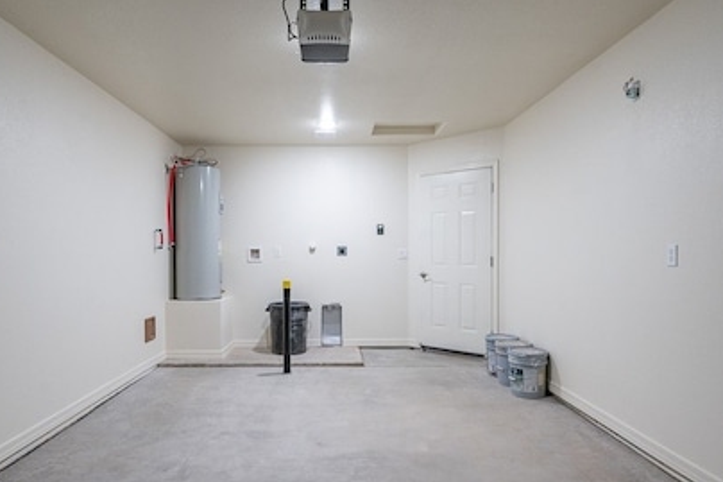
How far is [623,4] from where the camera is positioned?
8.41ft

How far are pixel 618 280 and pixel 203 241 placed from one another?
156 inches

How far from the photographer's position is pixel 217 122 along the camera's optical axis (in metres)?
4.68

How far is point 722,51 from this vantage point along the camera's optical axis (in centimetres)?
223

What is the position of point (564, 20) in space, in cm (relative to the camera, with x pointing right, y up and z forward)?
(115, 124, 272)

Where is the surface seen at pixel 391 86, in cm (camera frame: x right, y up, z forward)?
(23, 121, 373)

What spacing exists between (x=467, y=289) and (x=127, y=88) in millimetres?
3784

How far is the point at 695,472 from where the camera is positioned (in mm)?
2258

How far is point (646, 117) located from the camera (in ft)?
9.00

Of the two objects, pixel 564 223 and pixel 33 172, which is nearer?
pixel 33 172

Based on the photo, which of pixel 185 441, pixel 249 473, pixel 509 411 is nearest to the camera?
pixel 249 473

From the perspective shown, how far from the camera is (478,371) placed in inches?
178

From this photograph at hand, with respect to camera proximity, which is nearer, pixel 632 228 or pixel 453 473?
pixel 453 473

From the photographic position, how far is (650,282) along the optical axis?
2664 millimetres

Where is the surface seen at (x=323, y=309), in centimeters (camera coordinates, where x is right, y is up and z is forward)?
(-48, -85, 561)

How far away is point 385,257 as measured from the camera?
18.7 feet

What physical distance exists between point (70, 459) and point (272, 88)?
2874 millimetres

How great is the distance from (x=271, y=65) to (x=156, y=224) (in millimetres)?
2348

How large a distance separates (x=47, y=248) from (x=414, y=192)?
3.89 meters

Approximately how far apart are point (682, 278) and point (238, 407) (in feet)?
9.78

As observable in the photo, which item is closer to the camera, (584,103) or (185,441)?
(185,441)

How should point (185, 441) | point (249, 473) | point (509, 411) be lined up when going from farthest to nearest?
point (509, 411), point (185, 441), point (249, 473)

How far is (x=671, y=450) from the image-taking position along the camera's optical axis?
243 centimetres
